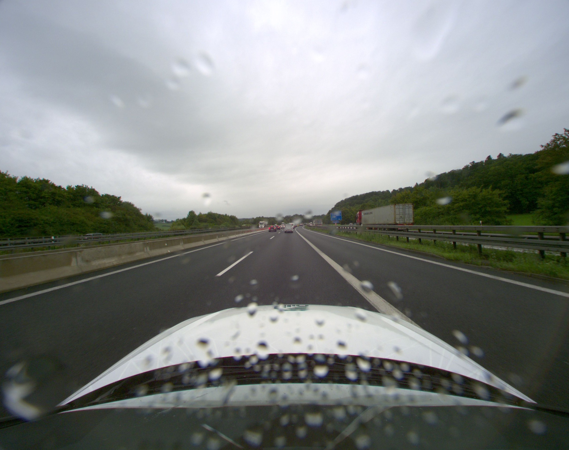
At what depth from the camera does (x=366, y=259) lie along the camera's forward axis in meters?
9.16

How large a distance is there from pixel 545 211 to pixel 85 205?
270 ft

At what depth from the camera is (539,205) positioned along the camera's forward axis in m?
21.0

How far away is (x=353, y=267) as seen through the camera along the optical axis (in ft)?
24.3

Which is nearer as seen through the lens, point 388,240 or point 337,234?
point 388,240

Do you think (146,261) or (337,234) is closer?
(146,261)

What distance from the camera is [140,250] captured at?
10.3m

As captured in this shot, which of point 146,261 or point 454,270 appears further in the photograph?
point 146,261

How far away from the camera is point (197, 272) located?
710 cm

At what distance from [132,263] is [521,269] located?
14.1m

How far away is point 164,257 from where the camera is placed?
1079cm

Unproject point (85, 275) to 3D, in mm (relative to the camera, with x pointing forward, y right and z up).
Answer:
(7094, -6764, -1699)

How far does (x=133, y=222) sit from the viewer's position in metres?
62.7

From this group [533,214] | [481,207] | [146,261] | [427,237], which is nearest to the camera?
[146,261]

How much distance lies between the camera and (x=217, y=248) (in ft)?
48.3

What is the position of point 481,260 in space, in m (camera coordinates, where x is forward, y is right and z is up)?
(8.48, 7.68, -1.42)

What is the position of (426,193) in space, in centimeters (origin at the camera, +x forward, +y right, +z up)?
(4390, 2851, 622)

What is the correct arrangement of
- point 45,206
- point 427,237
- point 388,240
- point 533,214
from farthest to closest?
point 45,206
point 533,214
point 388,240
point 427,237

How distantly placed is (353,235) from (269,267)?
1850 centimetres

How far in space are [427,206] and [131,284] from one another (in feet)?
162

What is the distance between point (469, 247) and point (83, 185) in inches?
2995

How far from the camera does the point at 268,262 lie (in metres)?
8.90

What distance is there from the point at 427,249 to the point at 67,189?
77426 mm
